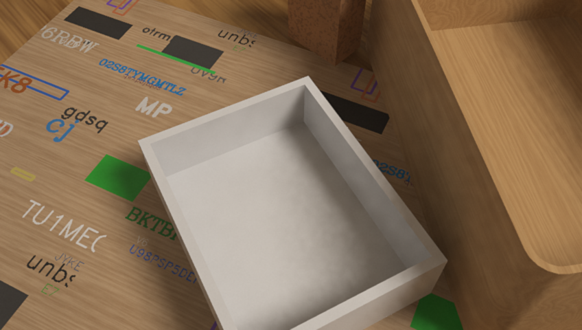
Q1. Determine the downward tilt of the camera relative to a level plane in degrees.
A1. About 54°.

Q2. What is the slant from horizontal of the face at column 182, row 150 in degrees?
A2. About 90°.

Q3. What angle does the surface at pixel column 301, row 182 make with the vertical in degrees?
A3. About 90°.

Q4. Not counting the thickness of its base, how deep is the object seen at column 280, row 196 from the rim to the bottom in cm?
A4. About 3 cm.

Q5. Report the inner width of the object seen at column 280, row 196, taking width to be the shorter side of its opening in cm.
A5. About 9 cm.

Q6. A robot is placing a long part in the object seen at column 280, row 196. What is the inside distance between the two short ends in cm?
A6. About 12 cm.

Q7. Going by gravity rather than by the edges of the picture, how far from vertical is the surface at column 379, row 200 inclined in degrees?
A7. About 0°.

